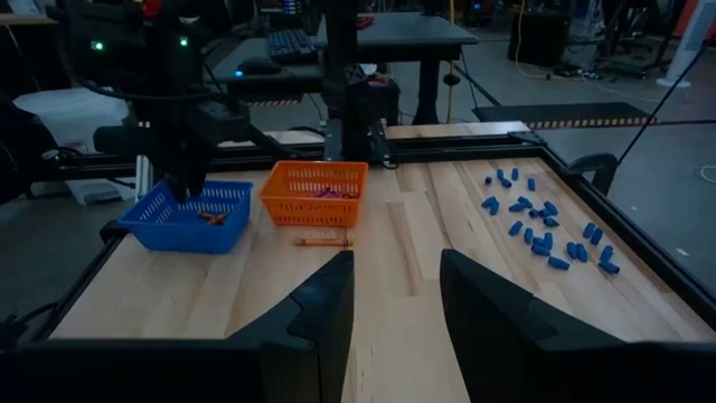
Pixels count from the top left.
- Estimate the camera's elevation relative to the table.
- 0.339 meters
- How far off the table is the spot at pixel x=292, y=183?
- 0.024 meters
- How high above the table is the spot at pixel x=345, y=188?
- 0.019 meters
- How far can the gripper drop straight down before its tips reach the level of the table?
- 0.262 meters
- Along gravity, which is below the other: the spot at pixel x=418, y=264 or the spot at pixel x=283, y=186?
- the spot at pixel x=418, y=264
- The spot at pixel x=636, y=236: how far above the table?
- 0.016 meters
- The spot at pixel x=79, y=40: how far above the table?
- 0.278 meters
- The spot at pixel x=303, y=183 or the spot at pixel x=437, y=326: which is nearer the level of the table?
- the spot at pixel x=437, y=326
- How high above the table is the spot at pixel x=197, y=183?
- 0.094 meters
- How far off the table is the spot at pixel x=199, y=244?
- 0.017 meters
